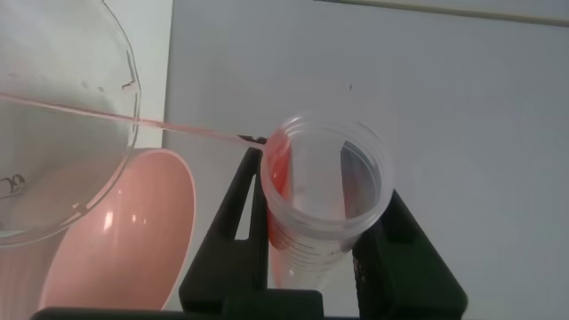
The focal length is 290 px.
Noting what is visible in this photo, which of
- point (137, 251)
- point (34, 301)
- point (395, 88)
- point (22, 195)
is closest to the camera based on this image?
point (34, 301)

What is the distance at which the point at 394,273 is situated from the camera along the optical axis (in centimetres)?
7.3

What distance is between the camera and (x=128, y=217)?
0.247m

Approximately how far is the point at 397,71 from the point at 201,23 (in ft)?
0.666

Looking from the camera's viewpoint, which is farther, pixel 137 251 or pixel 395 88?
pixel 395 88

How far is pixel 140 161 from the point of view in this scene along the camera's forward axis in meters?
0.216

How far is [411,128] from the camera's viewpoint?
27.8 cm

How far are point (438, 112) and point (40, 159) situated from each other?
0.323 metres

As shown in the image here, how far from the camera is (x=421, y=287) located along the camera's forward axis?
7.0 centimetres

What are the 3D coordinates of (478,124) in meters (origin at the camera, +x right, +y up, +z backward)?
(0.184, 0.036, -0.267)

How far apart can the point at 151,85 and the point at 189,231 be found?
0.151 m

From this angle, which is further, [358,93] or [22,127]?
[358,93]

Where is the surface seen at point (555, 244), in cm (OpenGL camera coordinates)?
(26.3, -7.9, -27.5)

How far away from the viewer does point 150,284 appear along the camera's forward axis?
250mm

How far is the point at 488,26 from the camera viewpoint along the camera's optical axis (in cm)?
25.2

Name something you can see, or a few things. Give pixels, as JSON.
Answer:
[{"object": "beaker", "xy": [124, 71]}, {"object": "tube", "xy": [324, 190]}]

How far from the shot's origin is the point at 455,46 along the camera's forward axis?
10.19 inches

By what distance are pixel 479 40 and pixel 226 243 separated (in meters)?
0.291
